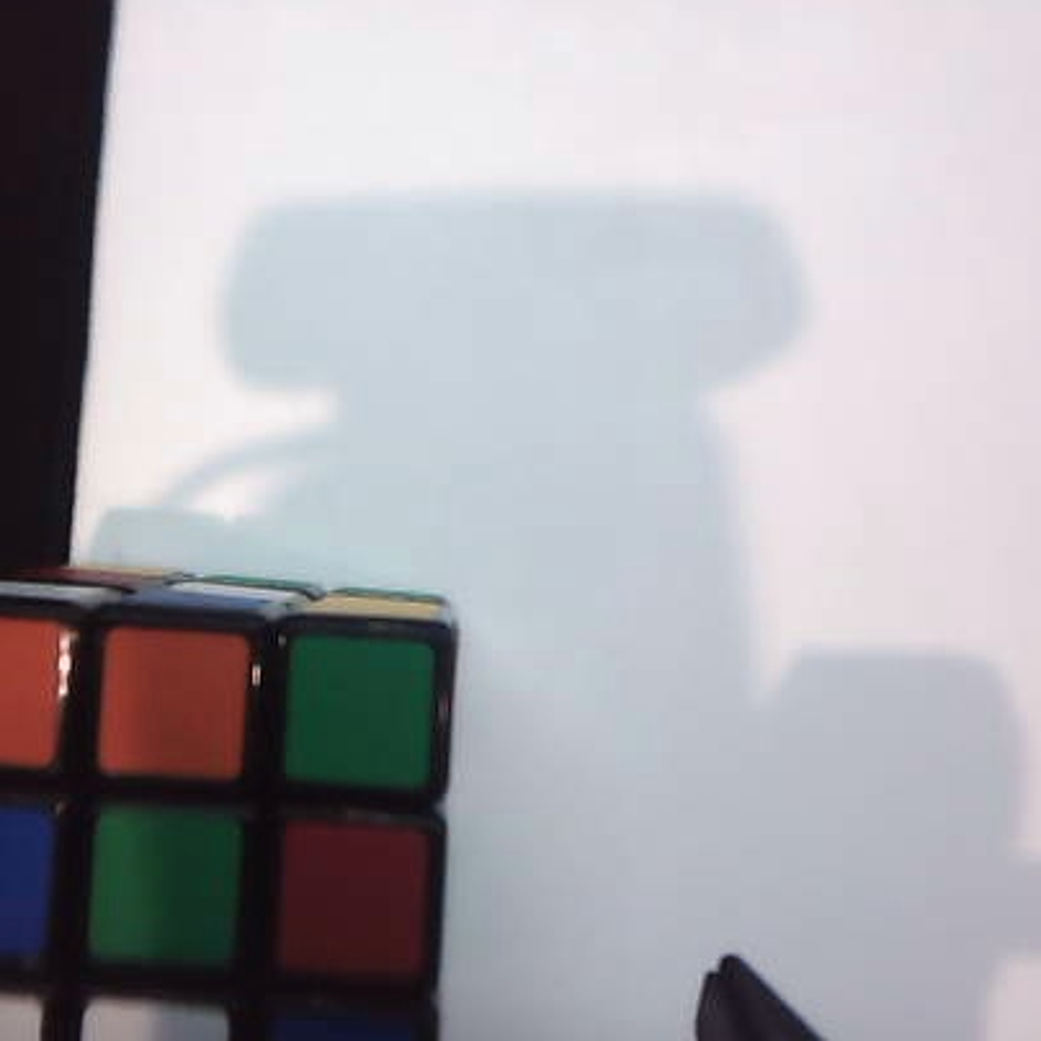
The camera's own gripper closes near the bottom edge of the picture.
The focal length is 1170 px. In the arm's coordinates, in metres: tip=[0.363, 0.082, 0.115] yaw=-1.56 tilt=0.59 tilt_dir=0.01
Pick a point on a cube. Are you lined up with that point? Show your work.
Cube: at (166, 905)
Spot straight below the gripper: (296, 921)
Error right in the image ≈ -0.013 m
Error up in the image ≈ 0.001 m
Image right, in the arm's axes = (cos(yaw), sin(yaw)) = (cos(-1.56), sin(-1.56)) = (0.011, -1.000)
Image up, in the arm's axes = (-sin(yaw), cos(yaw)) = (1.000, 0.011)
Move = error right * image right + error up * image up = -0.013 * (0.011, -1.000) + 0.001 * (1.000, 0.011) = (0.001, 0.013) m
New position = tip + move = (0.363, 0.082) + (0.001, 0.013) = (0.364, 0.095) m
Distance to move = sqrt(0.001^2 + 0.013^2) = 0.013 m
Lined up (within 0.02 m)? 0.013 < 0.02, so yes
